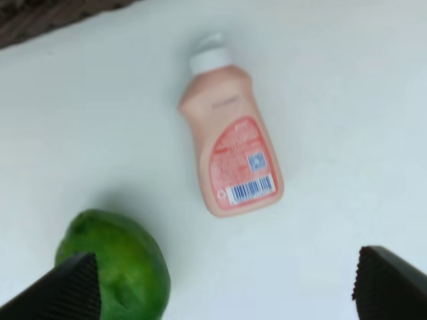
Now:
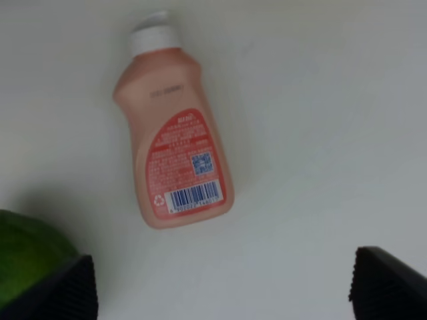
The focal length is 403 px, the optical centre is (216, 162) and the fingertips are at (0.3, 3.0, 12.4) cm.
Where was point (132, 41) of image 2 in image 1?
[193, 62]
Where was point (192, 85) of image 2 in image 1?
[245, 96]
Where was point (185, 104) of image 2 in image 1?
[240, 112]
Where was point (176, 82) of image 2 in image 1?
[232, 94]
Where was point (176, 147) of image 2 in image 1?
[234, 149]
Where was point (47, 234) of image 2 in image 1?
[132, 226]
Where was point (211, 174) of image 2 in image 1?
[264, 170]
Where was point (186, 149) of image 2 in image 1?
[242, 150]
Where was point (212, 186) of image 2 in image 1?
[266, 180]
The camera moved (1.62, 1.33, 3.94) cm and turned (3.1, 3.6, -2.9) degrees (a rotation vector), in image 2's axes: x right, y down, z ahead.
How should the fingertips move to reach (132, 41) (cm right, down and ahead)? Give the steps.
Same point in image 1: (193, 62)
Lens distortion: small
Without the rotation = (193, 62) rotated by (-3.1, -3.6, 2.9) degrees = (172, 83)
Shift in y = 83 - 41 = 42 px
Pixels from centre = 83 - 162 = -79 px
Depth = (focal length * move down - pixels from centre * move ahead) / shift = (403 * 1.33 - (-79) * 3.94) / 42 = (535.99 - (-311.26)) / 42 = 847.25 / 42 = 20.2 cm
Right of the camera = (x - centre x) * depth / focal length = (132 - 216) * 20.2 / 403 = -4.2 cm
Down from the camera = (y - centre y) * depth / focal length = (41 - 162) * 20.2 / 403 = -6.1 cm
From the fingertips = (right, down, depth) - fingertips = (-4.2, -6.1, 20.2) - (0.3, 3.0, 12.4) = (-4.5, -9.1, 7.8) cm
Between the fingers? no
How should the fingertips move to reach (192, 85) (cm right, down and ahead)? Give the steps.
Same point in image 1: (245, 96)
Lens distortion: small
Without the rotation = (245, 96) rotated by (-3.1, -3.6, 2.9) degrees = (222, 119)
Shift in y = 119 - 85 = 34 px
Pixels from centre = 119 - 162 = -43 px
Depth = (focal length * move down - pixels from centre * move ahead) / shift = (403 * 1.33 - (-43) * 3.94) / 34 = (535.99 - (-169.42)) / 34 = 705.41 / 34 = 20.7 cm
Right of the camera = (x - centre x) * depth / focal length = (192 - 216) * 20.7 / 403 = -1.2 cm
Down from the camera = (y - centre y) * depth / focal length = (85 - 162) * 20.7 / 403 = -4.0 cm
From the fingertips = (right, down, depth) - fingertips = (-1.2, -4.0, 20.7) - (0.3, 3.0, 12.4) = (-1.5, -7.0, 8.3) cm
Between the fingers? no
